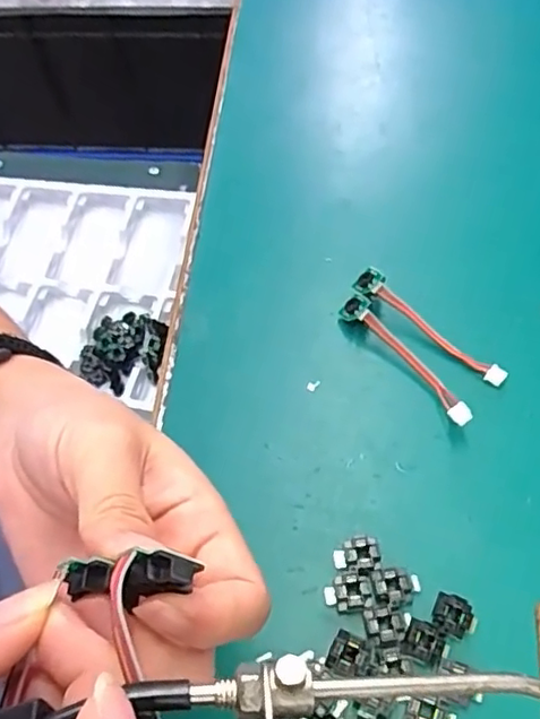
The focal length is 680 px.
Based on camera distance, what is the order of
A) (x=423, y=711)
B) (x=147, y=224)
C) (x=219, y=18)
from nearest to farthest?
(x=423, y=711)
(x=147, y=224)
(x=219, y=18)

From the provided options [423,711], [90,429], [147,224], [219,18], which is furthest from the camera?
[219,18]

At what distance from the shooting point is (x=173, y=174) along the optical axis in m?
0.828

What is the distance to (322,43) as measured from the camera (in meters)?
0.529

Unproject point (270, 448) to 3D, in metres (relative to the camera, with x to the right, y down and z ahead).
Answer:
(0.000, 0.041, 0.308)

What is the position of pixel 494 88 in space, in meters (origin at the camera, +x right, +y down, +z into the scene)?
(0.151, -0.180, 0.479)

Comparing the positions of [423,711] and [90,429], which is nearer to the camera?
[90,429]

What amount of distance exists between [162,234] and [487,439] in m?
0.548

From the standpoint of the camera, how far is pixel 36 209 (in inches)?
32.56

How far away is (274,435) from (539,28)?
36.4 cm

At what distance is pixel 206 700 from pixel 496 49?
49.7 cm

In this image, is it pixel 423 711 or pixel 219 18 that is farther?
pixel 219 18

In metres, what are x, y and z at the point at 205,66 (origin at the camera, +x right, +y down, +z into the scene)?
(-0.085, -0.381, 0.943)

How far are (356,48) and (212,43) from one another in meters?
0.466

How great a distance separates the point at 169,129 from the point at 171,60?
0.103 metres

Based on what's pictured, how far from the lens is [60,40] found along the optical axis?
1004mm

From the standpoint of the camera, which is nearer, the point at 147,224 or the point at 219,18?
the point at 147,224

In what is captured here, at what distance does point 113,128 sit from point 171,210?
366 mm

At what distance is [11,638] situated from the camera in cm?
13.7

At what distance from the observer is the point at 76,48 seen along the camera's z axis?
3.300ft

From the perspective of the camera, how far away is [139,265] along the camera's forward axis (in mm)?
762

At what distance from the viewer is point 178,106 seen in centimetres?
99.8

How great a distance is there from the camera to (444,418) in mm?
313
